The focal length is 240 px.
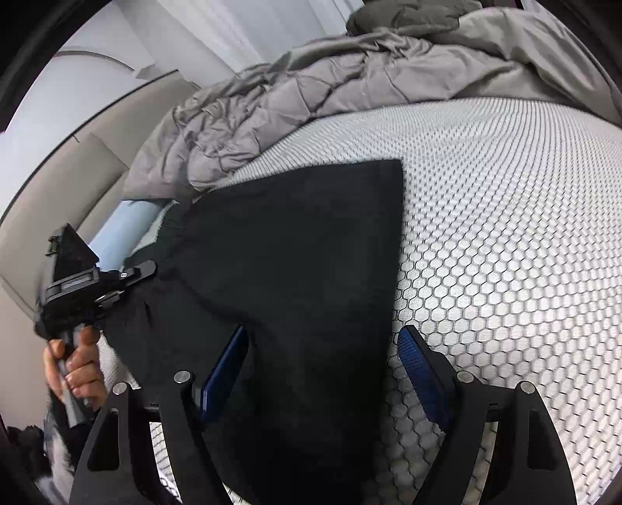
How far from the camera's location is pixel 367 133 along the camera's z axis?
374 millimetres

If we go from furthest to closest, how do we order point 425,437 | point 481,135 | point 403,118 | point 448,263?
point 403,118 → point 481,135 → point 448,263 → point 425,437

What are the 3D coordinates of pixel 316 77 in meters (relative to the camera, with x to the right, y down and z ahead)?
(-0.008, -0.486, 0.474)

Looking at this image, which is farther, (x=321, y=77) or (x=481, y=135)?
(x=321, y=77)

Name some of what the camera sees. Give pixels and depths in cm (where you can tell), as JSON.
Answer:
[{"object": "pale blue pillow", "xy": [124, 229], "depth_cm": 65.5}, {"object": "white honeycomb-patterned mattress", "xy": [505, 233], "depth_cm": 15.3}, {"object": "beige padded headboard", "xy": [78, 175]}, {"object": "crumpled grey duvet", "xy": [350, 78], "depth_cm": 44.9}]

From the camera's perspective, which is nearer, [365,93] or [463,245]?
[463,245]

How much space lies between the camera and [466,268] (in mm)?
154

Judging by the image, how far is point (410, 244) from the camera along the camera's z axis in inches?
7.50

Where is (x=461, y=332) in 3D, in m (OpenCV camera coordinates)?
(0.093, 0.045, 0.130)

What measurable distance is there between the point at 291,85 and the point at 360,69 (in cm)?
19.1

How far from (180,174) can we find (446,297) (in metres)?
0.84

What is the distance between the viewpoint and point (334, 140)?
41.2cm

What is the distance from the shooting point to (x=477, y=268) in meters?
0.15

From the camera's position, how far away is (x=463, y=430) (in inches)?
1.73

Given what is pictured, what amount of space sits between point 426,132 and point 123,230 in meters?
0.97

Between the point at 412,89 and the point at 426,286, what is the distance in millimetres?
437

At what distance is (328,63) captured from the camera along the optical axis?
454 mm

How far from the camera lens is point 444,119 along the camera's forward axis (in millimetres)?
300
